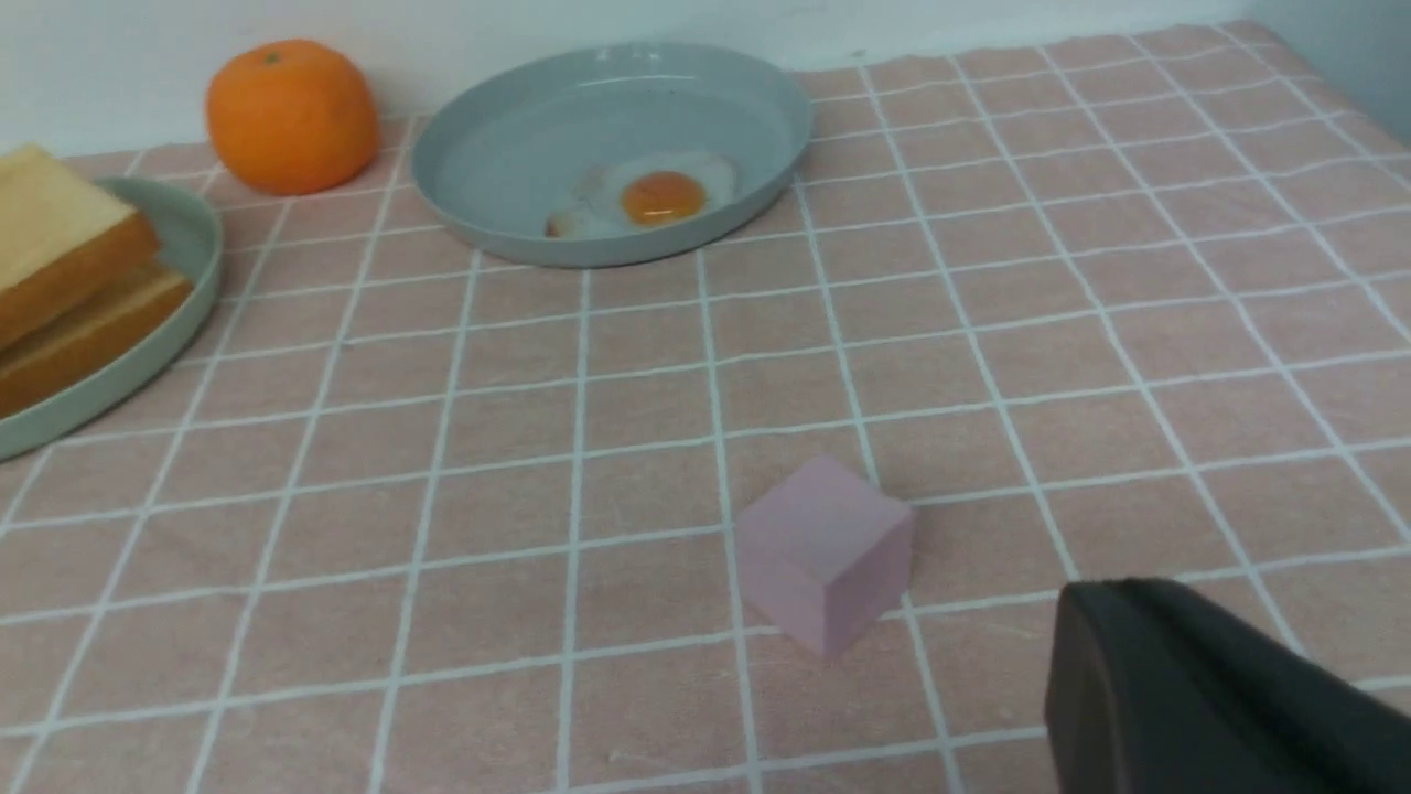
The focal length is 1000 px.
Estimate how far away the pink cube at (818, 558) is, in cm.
28.0
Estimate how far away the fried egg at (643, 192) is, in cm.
45.9
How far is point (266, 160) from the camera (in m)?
0.464
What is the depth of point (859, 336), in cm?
37.2
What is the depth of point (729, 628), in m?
0.281
